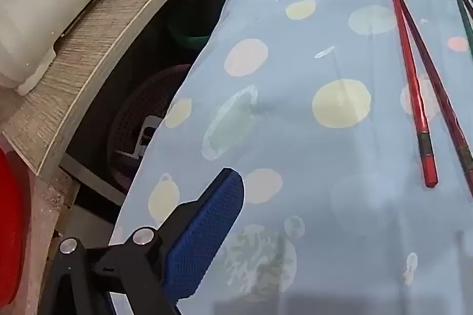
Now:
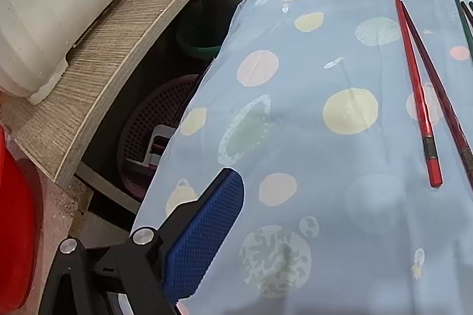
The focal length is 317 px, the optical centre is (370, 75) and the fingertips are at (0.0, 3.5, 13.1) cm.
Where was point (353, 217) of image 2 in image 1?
[339, 218]
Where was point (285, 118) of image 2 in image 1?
[272, 110]
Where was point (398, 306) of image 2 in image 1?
[388, 311]
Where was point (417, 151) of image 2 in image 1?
[410, 148]
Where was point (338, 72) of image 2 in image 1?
[328, 62]
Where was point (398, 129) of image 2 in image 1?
[391, 124]
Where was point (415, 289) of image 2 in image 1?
[406, 295]
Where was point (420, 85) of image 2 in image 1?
[416, 77]
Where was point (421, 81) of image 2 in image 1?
[417, 73]
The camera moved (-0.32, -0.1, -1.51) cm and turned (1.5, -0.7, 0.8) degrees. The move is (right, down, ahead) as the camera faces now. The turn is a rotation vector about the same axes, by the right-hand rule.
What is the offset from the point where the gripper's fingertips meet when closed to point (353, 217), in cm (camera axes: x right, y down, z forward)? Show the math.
Same point in image 1: (339, 218)
Lens distortion: too large to triangulate
Estimated depth: about 19.7 cm
Right of the camera: about -1.1 cm
Down from the camera: about 9.6 cm
From the fingertips = (right, down, depth) - fingertips = (-1.1, 9.6, 19.7) - (0.0, 3.5, 13.1) = (-1.1, 6.1, 6.6) cm
Between the fingers? no
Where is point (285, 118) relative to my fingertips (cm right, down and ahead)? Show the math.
Same point in image 1: (272, 110)
Lens distortion: small
Without the rotation = (272, 110) rotated by (-1.5, 0.7, -0.8) degrees = (276, 120)
Parallax in x = 276 - 285 = -9 px, too small to triangulate
Estimated depth: about 26.2 cm
Right of the camera: about -7.2 cm
Down from the camera: about 3.7 cm
From the fingertips = (right, down, depth) - fingertips = (-7.2, 3.7, 26.2) - (0.0, 3.5, 13.1) = (-7.2, 0.2, 13.1) cm
Between the fingers? no
